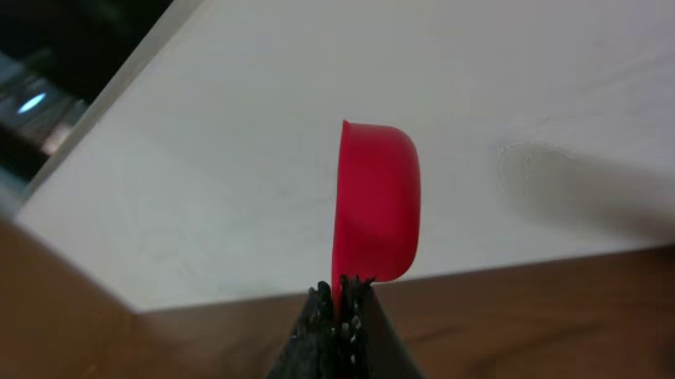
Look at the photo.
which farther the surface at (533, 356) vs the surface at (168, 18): The surface at (168, 18)
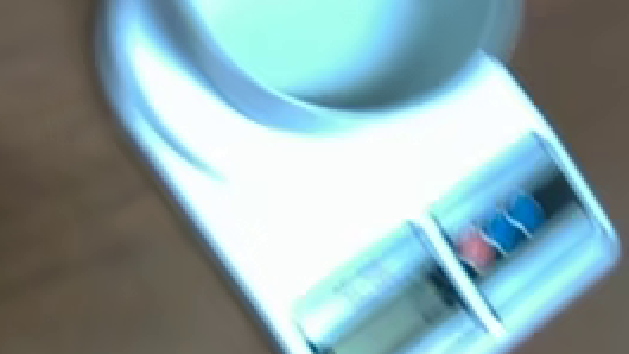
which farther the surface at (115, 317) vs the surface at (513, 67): The surface at (513, 67)
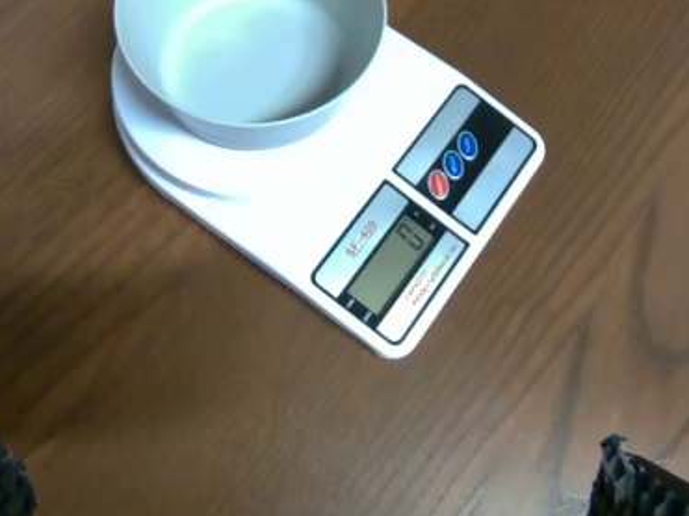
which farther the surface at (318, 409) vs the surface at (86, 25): The surface at (86, 25)
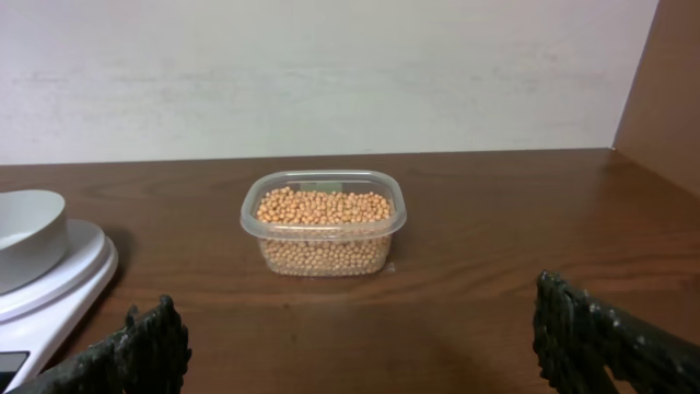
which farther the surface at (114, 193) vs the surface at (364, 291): The surface at (114, 193)
